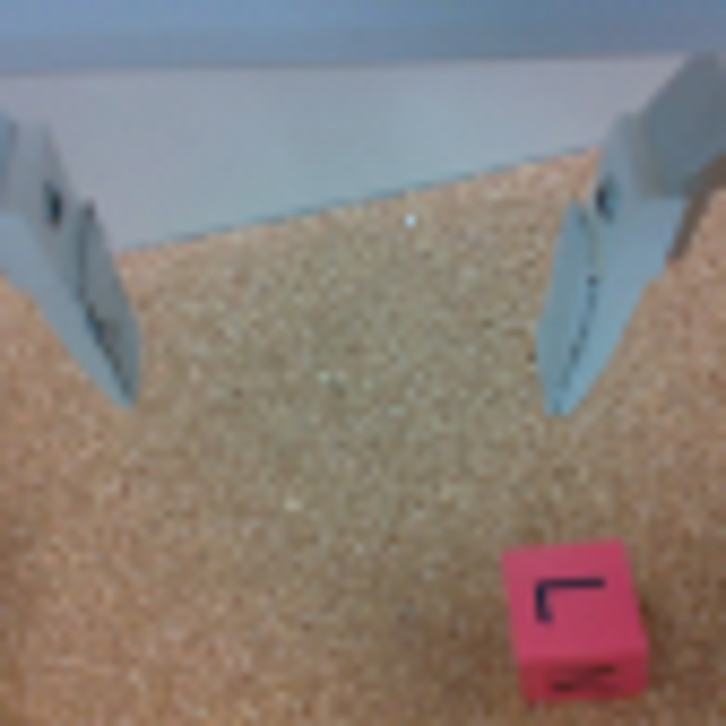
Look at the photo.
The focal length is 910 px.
**Question:** What depth does the camera see point column 350, row 427 at?
1: 27.7 inches
2: 55.0 inches
3: 13.9 inches
**Answer:** 3: 13.9 inches

**Question:** Taking 8 inches as the threshold, is point column 151, row 341 beyond it from the camera?
1: No
2: Yes
**Answer:** 2: Yes

**Question:** Check whether the distance from the camera to point column 254, row 99 is below 30 inches.
1: No
2: Yes
**Answer:** 2: Yes

